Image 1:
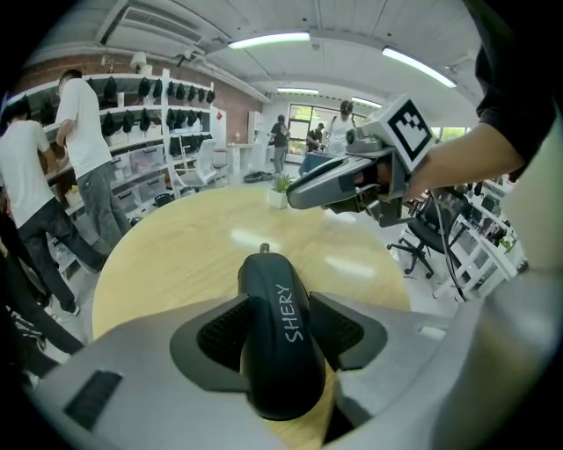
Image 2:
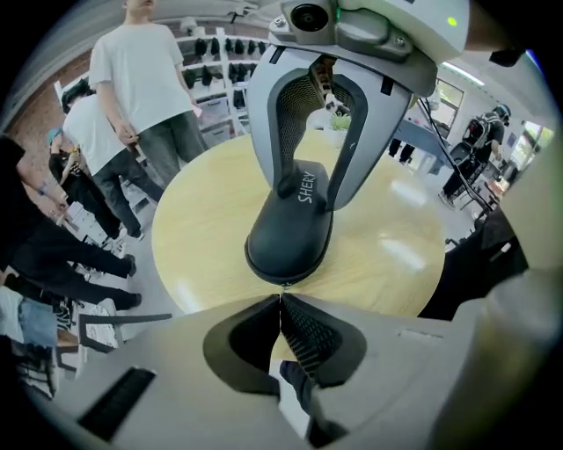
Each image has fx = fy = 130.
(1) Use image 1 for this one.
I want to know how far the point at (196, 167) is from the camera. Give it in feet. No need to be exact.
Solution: 4
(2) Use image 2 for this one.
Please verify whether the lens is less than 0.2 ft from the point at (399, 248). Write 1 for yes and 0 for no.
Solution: 0
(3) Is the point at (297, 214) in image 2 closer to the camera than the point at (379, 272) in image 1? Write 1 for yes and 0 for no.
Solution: 1
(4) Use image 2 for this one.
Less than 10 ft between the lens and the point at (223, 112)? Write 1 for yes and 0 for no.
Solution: 1
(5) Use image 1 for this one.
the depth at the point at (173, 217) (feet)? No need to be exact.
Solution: 1
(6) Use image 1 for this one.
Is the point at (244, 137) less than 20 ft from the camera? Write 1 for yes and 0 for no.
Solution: 1
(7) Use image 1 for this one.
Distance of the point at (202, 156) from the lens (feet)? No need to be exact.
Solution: 4
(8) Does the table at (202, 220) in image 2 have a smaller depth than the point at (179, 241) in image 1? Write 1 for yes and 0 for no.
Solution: 1
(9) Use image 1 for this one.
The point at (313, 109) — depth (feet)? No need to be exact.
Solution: 14
